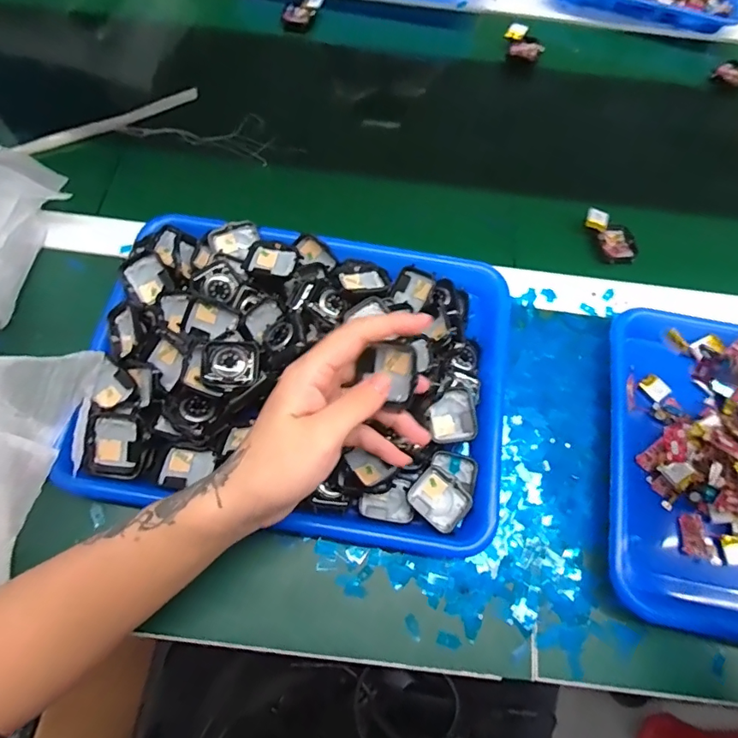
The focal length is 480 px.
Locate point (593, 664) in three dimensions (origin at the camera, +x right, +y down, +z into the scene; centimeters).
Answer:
(16.0, 21.1, 34.1)

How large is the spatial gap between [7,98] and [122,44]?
254mm

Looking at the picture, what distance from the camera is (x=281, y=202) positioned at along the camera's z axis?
1.982 ft

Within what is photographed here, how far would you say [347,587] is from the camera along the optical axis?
35.4 centimetres

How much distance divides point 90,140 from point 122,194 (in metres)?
0.058

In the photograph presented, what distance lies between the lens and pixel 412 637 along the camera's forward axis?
0.340 m

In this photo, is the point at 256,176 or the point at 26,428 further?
the point at 256,176

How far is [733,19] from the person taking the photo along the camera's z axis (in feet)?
1.910

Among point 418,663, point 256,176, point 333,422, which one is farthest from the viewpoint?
point 256,176

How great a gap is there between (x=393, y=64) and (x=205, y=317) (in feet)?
2.217

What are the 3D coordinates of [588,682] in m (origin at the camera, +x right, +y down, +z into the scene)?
(0.156, 0.222, 0.339)

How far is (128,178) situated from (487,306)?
402 millimetres

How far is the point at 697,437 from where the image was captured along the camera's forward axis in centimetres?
38.5

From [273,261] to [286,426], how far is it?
204 mm

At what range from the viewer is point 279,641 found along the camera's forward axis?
1.105 feet

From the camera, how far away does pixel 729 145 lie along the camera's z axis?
3.195 ft

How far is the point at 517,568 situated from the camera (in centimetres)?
36.1

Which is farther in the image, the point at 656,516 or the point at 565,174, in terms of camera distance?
the point at 565,174

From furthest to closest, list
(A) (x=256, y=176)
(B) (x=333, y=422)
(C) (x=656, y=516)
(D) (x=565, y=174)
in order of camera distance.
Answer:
(D) (x=565, y=174)
(A) (x=256, y=176)
(C) (x=656, y=516)
(B) (x=333, y=422)

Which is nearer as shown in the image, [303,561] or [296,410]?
[296,410]

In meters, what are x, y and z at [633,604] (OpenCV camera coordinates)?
(0.186, 0.165, 0.336)

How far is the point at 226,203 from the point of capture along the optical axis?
58.6 centimetres

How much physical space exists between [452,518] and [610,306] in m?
0.254
